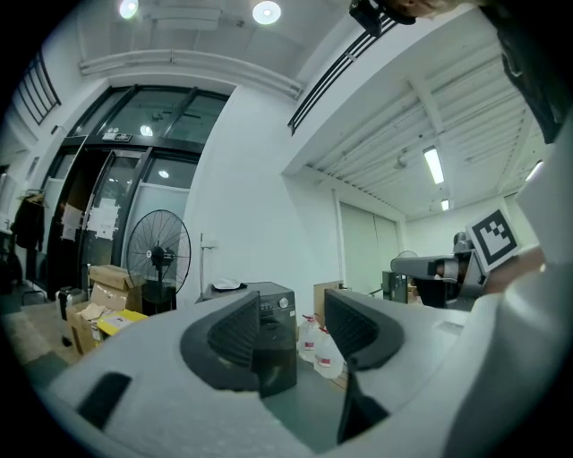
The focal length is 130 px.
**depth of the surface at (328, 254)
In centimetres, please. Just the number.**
206.9

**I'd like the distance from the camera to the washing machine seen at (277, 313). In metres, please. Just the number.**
0.778

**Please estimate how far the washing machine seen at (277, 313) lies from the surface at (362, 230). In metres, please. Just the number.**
2.882

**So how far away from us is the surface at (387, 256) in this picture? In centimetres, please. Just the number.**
343.5

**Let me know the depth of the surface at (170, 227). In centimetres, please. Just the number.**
123.4

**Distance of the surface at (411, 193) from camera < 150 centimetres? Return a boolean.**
false

